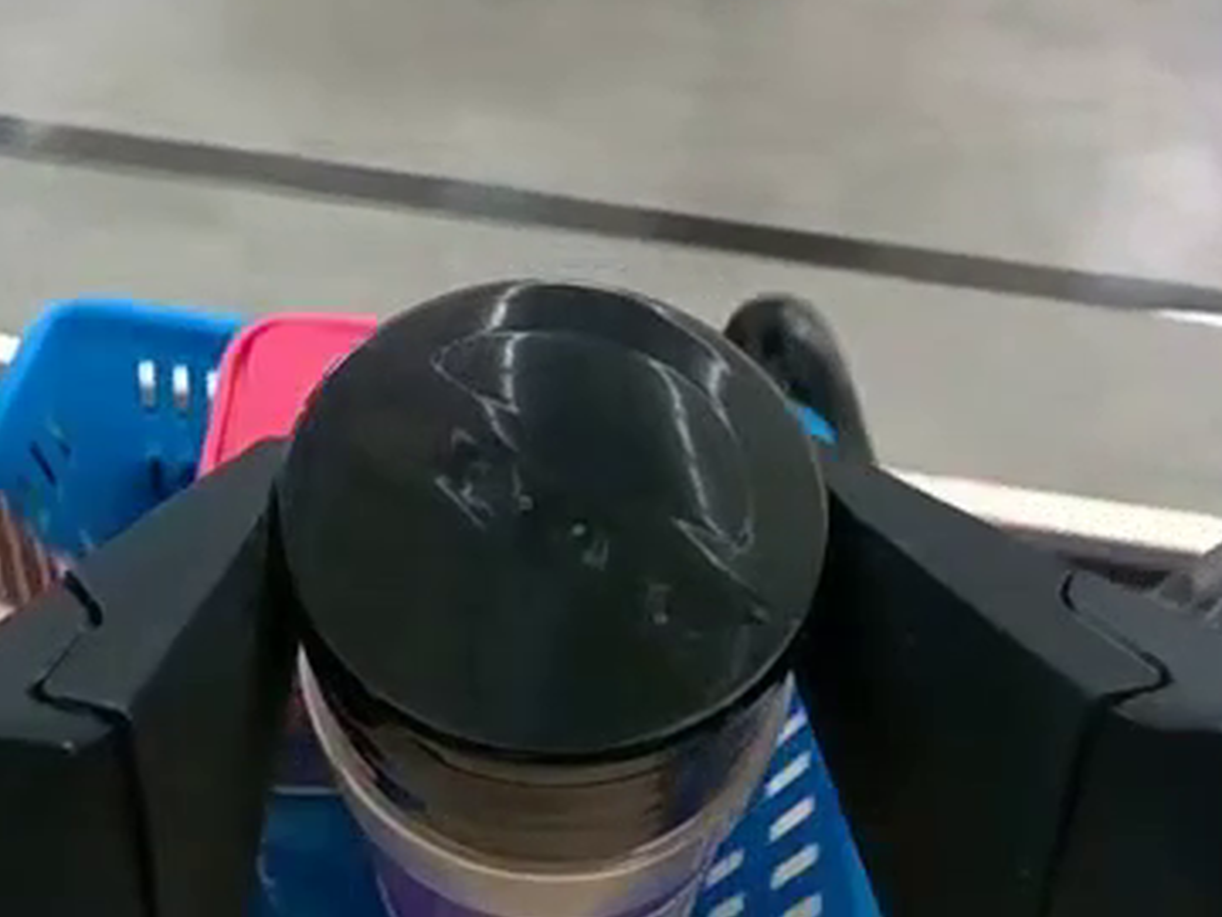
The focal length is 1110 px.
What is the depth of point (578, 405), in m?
0.092
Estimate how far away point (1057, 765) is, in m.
0.062
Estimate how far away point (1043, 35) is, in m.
2.090
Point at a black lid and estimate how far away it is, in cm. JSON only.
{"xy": [551, 500], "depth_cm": 8.7}
